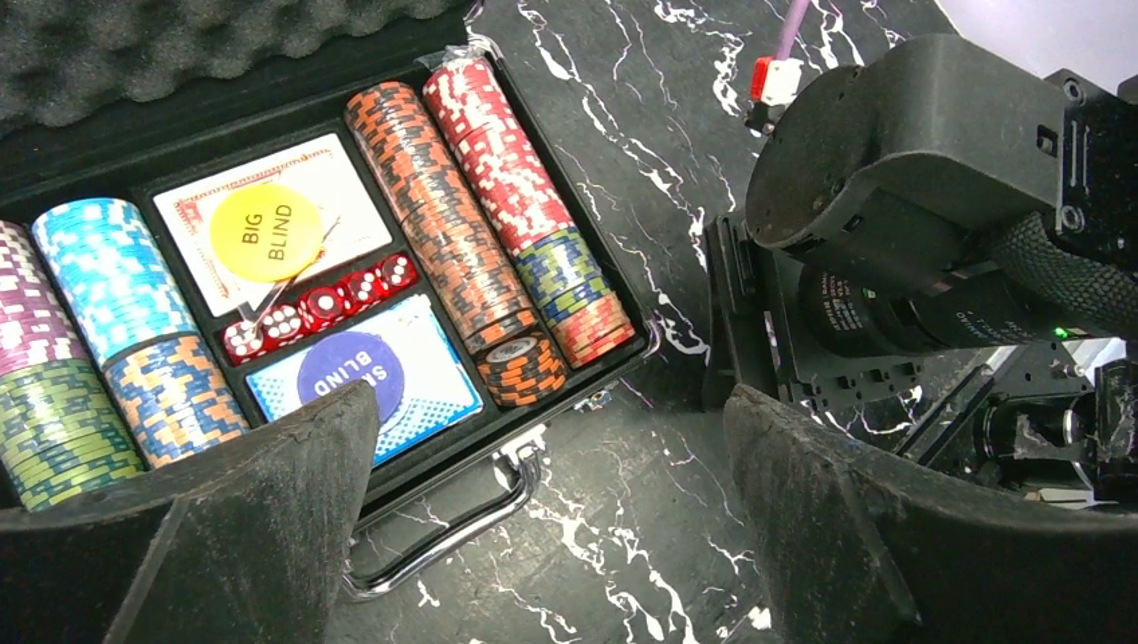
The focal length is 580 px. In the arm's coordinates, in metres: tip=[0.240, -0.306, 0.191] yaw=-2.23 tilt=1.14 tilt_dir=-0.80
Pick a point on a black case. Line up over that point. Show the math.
Black case: at (136, 148)
Where the gripper would land: (470, 430)
Gap right in the image ~ -0.156 m
Gap up in the image ~ 0.123 m
Image right, in the arm's axes = (cos(yaw), sin(yaw)) = (cos(-2.23), sin(-2.23)) = (-0.612, -0.790)
Image up, in the arm's axes = (-sin(yaw), cos(yaw)) = (0.790, -0.612)
Move = gap right * image right + gap up * image up = -0.156 * (-0.612, -0.790) + 0.123 * (0.790, -0.612) = (0.193, 0.048) m
Goal = tip + move = (0.240, -0.306) + (0.193, 0.048) = (0.433, -0.258) m
Length of the move = sqrt(0.193**2 + 0.048**2) = 0.199 m
Lined up before moving (within 0.02 m)? 0.199 >= 0.02, so no
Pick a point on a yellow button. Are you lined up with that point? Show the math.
Yellow button: at (266, 228)
Where the gripper would land: (470, 430)
Gap right in the image ~ -0.099 m
Gap up in the image ~ 0.092 m
Image right, in the arm's axes = (cos(yaw), sin(yaw)) = (cos(-2.23), sin(-2.23)) = (-0.612, -0.790)
Image up, in the arm's axes = (-sin(yaw), cos(yaw)) = (0.790, -0.612)
Move = gap right * image right + gap up * image up = -0.099 * (-0.612, -0.790) + 0.092 * (0.790, -0.612) = (0.133, 0.022) m
Goal = tip + move = (0.240, -0.306) + (0.133, 0.022) = (0.373, -0.284) m
Length of the move = sqrt(0.133**2 + 0.022**2) = 0.135 m
Lined up (within 0.02 m)? 0.135 >= 0.02, so no
